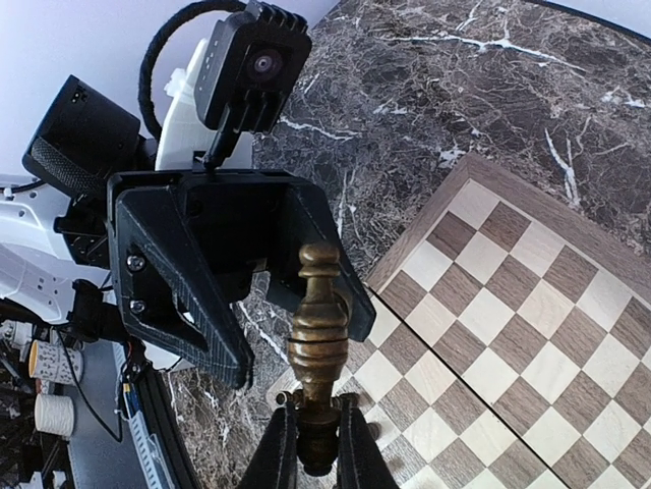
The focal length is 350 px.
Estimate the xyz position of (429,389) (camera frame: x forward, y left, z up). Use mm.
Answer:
(224, -81, -102)

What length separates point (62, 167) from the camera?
0.531ft

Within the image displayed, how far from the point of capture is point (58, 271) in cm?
55.4

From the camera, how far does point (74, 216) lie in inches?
8.79

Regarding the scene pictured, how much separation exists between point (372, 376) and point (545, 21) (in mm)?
414

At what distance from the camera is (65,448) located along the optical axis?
608mm

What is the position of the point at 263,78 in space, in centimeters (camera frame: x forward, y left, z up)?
(12.2, 2.0, 6.3)

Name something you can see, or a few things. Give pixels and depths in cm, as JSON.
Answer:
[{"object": "chessman", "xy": [318, 341], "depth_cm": 8.6}]

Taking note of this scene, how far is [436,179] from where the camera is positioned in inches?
12.08

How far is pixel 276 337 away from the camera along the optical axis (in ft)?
1.163

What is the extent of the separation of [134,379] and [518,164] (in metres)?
0.588

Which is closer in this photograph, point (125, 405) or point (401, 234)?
point (401, 234)

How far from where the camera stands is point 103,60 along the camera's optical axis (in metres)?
0.450

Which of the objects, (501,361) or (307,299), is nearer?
(307,299)

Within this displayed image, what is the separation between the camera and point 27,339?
0.993 m

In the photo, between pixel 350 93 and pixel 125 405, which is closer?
pixel 350 93

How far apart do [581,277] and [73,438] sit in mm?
949

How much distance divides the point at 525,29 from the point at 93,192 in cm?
44.2
